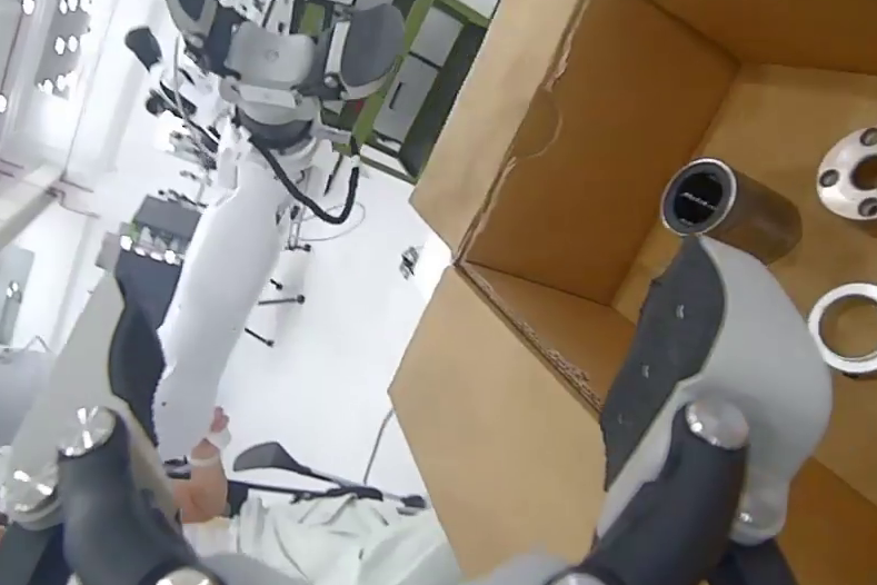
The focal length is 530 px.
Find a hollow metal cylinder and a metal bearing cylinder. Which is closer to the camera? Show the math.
Hollow metal cylinder: at (711, 200), depth ≈ 33.4 cm
Metal bearing cylinder: at (874, 171), depth ≈ 29.7 cm
Depths: 29.7 < 33.4
Answer: metal bearing cylinder
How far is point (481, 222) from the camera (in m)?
0.399
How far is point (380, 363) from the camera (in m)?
2.229
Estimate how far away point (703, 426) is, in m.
0.071
